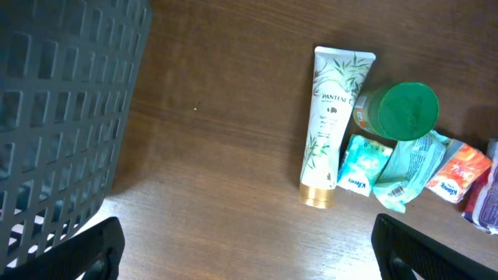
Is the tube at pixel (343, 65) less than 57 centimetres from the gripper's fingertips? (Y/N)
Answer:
Y.
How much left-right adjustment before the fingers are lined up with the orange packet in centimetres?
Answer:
right: 26.6
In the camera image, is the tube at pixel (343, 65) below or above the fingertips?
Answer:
Above.
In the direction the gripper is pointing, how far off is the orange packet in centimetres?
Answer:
19.4
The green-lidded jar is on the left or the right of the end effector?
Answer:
right
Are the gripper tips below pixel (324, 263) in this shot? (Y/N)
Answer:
N.
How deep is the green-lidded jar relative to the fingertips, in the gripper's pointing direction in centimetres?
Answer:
19.1
